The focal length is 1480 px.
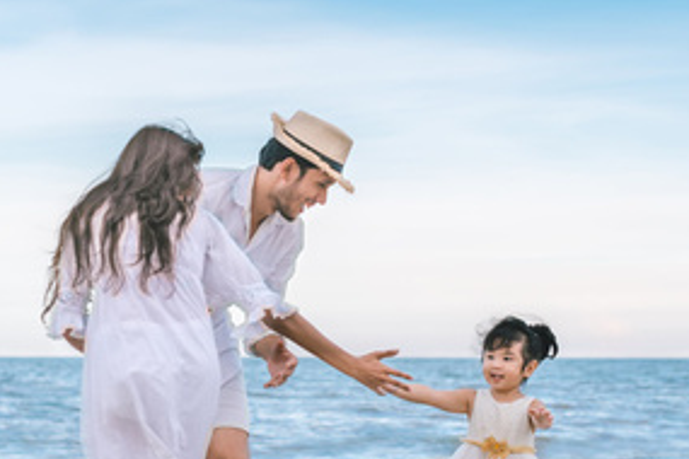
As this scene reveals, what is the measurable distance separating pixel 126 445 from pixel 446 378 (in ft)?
182

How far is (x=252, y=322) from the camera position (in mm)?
5268

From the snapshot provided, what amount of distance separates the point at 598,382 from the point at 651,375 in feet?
33.8

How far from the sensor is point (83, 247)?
186 inches

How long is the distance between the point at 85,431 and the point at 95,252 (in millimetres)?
561

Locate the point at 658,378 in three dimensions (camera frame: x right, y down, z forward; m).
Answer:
(12.28, 5.81, 57.90)

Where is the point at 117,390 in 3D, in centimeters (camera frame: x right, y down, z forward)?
(-70, 49, 460)

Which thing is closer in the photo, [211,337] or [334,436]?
[211,337]

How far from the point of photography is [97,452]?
467cm

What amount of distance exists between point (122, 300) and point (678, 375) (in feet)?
192

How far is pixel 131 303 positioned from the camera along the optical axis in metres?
4.67

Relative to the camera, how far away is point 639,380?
5482 cm

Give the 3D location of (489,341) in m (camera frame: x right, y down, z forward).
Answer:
(0.56, 0.43, 5.74)

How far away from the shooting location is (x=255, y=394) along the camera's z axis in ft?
114

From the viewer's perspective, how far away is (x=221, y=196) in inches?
215

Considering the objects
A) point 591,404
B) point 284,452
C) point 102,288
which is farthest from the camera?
point 591,404

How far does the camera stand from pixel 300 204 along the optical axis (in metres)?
5.41

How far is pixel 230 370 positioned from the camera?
5537mm

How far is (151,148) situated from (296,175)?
71cm

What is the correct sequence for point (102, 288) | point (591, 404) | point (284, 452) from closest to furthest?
point (102, 288)
point (284, 452)
point (591, 404)

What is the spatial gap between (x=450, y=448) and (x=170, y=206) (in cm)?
1576

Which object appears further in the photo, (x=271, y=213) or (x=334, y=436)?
(x=334, y=436)
